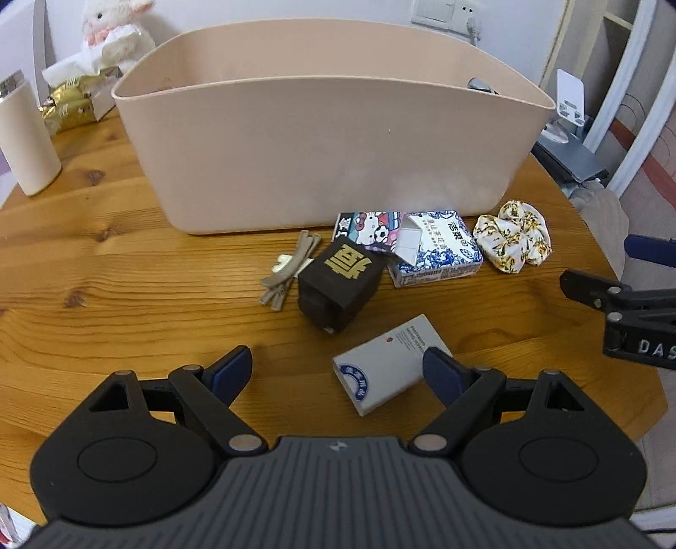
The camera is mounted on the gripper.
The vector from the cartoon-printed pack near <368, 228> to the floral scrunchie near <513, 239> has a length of 12 centimeters.
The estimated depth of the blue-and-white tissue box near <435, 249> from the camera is 20 centimeters.
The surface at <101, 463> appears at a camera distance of 4 centimeters.
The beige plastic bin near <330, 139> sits 16 centimeters from the camera.
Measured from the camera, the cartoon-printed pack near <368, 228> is 19 centimeters away.
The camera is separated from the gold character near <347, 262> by 18 centimeters.
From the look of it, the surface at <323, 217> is 21 centimeters from the camera.
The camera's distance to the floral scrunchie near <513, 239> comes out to 21 centimeters.
